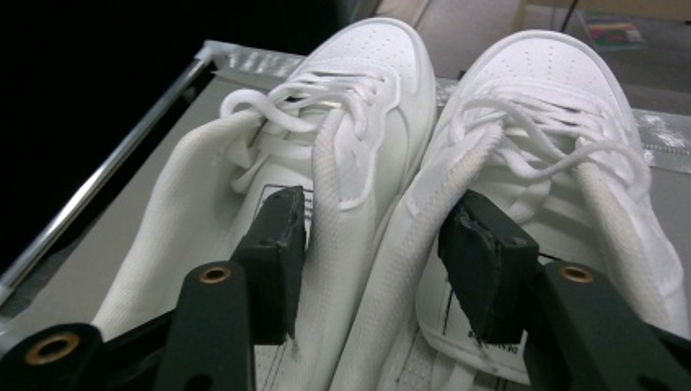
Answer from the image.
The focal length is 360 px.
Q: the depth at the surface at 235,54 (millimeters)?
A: 338mm.
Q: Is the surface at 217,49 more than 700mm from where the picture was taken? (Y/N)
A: N.
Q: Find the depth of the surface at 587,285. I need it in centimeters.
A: 6.4cm.
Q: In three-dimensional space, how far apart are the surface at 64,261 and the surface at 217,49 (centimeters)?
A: 22.4cm.
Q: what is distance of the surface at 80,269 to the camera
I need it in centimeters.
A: 22.8cm.
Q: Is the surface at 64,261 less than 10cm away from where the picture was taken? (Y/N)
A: N.
